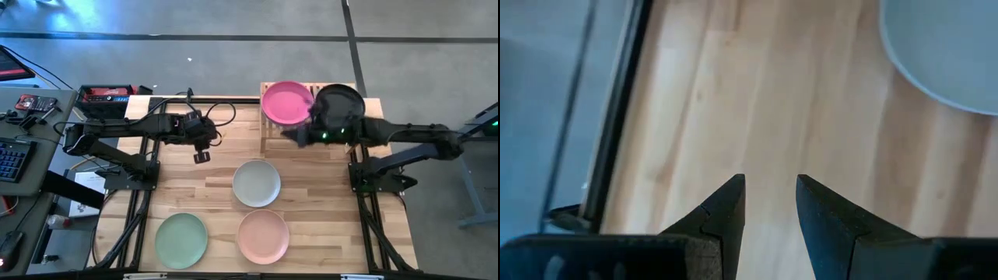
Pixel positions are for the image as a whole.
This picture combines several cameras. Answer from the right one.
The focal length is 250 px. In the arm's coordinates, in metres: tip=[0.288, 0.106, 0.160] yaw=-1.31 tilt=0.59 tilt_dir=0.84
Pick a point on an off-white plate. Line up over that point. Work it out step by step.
Off-white plate: at (950, 54)
Where the gripper would land: (816, 180)
Gap right in the image ≈ 0.130 m
Gap up in the image ≈ 0.118 m
Image right, in the arm's axes = (cos(yaw), sin(yaw)) = (cos(-1.31), sin(-1.31)) = (0.258, -0.966)
Image up, in the arm's axes = (-sin(yaw), cos(yaw)) = (0.966, 0.258)
Move = gap right × image right + gap up × image up = 0.130 × (0.258, -0.966) + 0.118 × (0.966, 0.258) = (0.148, -0.095) m
New position = tip + move = (0.288, 0.106) + (0.148, -0.095) = (0.436, 0.011) m
Length of the move = √(0.148² + (-0.095)²) = 0.176 m
Lined up before the move (within 0.02 m)? 0.176 ≥ 0.02, so no
